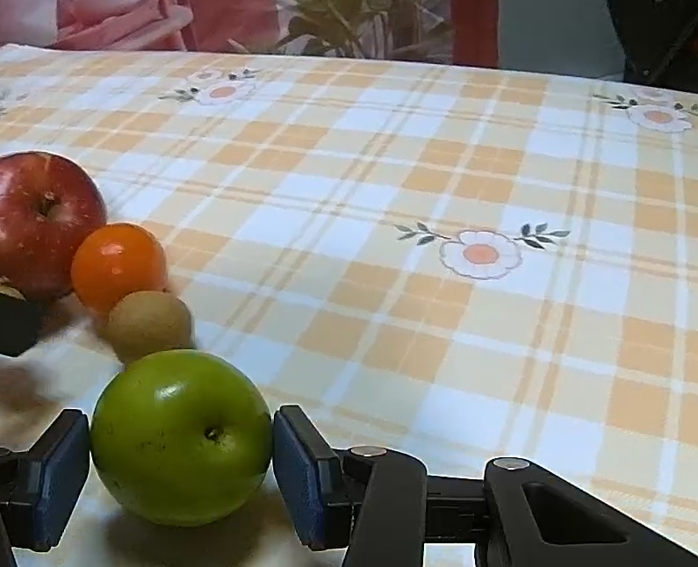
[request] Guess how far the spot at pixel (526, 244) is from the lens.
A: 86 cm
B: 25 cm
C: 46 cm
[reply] B
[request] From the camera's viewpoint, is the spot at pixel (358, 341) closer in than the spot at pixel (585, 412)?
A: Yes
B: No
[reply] B
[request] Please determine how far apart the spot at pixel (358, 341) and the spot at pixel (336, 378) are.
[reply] 2 cm.
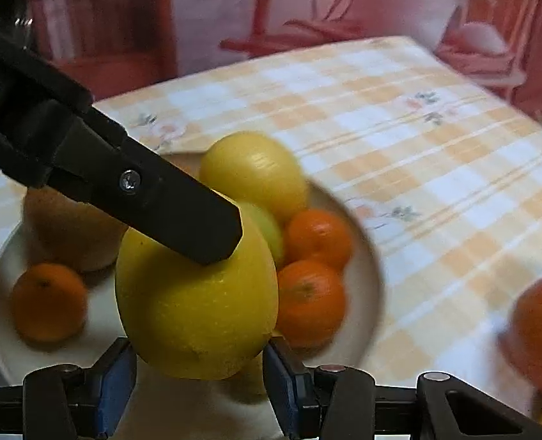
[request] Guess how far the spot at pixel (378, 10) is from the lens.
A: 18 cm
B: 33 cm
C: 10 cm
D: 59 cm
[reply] D
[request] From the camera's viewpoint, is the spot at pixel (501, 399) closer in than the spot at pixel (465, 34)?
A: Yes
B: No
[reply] A
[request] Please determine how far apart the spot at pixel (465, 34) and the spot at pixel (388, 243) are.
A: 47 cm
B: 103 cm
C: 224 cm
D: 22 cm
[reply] A
